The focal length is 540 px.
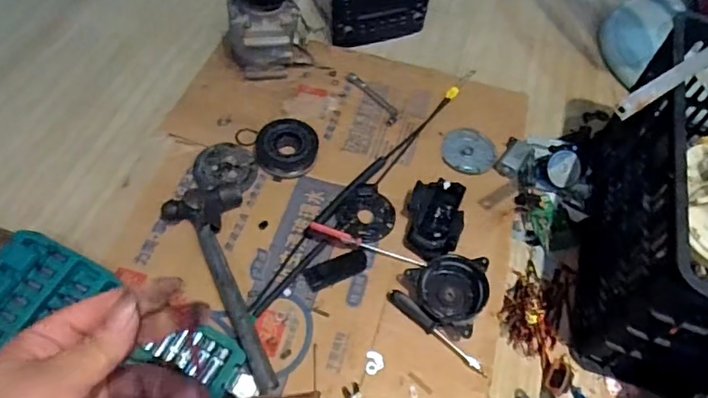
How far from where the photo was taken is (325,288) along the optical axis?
2.660ft

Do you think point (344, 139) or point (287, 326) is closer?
point (287, 326)

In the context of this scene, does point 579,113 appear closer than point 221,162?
No

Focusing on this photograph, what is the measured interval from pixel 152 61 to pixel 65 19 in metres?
0.249

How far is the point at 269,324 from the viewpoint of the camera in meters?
0.775

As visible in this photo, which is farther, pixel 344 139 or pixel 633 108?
pixel 344 139

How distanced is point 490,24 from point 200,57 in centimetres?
64.4

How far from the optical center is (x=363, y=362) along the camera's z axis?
74.7 cm

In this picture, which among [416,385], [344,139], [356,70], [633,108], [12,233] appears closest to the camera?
[633,108]

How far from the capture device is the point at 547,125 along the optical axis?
107.6 centimetres

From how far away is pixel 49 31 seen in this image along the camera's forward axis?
116.2 cm

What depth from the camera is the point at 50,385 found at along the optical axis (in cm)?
23.5

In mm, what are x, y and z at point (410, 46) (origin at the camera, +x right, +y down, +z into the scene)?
(124, -334, 1181)

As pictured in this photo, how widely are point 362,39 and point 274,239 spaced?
1.638 ft

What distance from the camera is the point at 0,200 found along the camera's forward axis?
89.1 cm

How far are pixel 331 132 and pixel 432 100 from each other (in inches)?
8.42

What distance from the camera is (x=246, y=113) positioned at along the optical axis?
101.6 centimetres

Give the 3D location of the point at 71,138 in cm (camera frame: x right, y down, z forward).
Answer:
(-50.9, -10.9, 96.9)

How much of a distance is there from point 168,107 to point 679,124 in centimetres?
84.1

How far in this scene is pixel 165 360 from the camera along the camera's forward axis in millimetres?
709

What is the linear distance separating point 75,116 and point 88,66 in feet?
0.540

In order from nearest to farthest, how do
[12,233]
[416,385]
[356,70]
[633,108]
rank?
1. [633,108]
2. [416,385]
3. [12,233]
4. [356,70]

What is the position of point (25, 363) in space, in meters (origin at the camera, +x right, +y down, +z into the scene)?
(-0.155, 0.078, 0.254)
